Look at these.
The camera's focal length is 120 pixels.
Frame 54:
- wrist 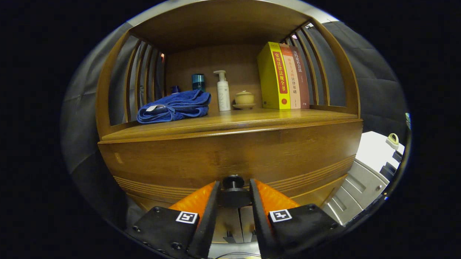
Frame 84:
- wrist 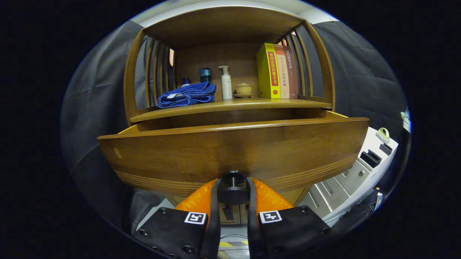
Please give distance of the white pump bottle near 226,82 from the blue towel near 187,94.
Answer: 275 mm
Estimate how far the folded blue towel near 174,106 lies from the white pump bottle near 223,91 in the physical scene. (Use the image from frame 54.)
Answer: 267 mm
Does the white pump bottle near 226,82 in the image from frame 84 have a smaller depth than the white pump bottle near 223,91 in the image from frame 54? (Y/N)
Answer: N
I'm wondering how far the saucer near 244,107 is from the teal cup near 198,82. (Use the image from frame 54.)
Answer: 230 mm
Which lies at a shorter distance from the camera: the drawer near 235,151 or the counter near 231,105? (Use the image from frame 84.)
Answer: the drawer
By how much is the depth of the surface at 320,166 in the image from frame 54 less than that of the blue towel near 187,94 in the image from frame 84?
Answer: 217 mm
